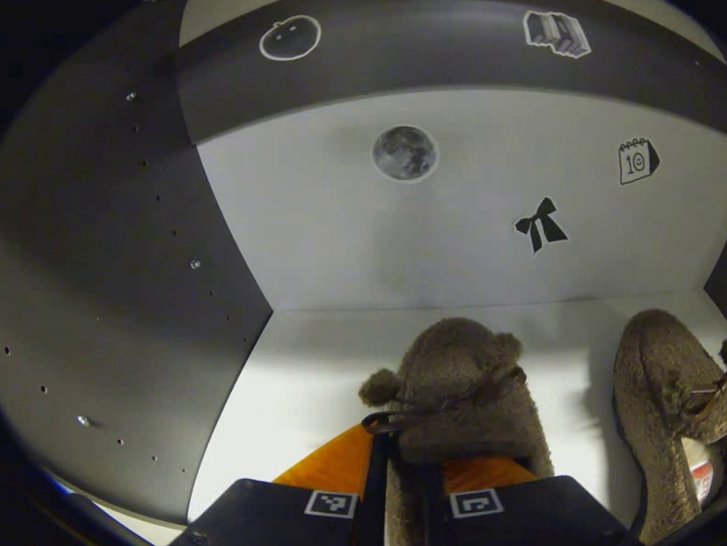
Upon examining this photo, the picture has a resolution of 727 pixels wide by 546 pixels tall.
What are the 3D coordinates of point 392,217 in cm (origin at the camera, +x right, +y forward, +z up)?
(2.0, 19.8, 4.4)

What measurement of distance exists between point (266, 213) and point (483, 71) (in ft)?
0.613

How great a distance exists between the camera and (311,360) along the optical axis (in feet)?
0.777

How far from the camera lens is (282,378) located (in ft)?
0.736

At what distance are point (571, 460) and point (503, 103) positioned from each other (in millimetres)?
252

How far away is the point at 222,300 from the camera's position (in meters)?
0.228

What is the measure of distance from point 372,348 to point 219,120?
0.770ft

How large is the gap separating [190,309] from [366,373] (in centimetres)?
14.6

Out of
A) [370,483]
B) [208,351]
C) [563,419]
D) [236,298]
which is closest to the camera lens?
[370,483]

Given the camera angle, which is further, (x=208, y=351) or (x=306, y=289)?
(x=306, y=289)

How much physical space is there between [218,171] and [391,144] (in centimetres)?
13.3

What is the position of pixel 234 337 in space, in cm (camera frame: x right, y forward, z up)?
(-11.6, 23.7, -6.3)

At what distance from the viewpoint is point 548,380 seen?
166mm

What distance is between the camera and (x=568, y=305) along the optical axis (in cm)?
21.7

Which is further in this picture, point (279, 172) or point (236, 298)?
point (236, 298)

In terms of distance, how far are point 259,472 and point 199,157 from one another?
0.887ft

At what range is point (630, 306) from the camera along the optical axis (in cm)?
18.9

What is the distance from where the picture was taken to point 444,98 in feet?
0.447

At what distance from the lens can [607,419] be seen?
0.395 feet

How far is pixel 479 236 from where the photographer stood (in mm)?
195

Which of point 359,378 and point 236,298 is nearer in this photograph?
point 359,378

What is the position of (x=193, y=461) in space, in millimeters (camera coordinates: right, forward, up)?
(-135, 147, -155)

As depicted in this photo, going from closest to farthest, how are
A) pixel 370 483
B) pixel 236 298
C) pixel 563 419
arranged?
pixel 370 483
pixel 563 419
pixel 236 298
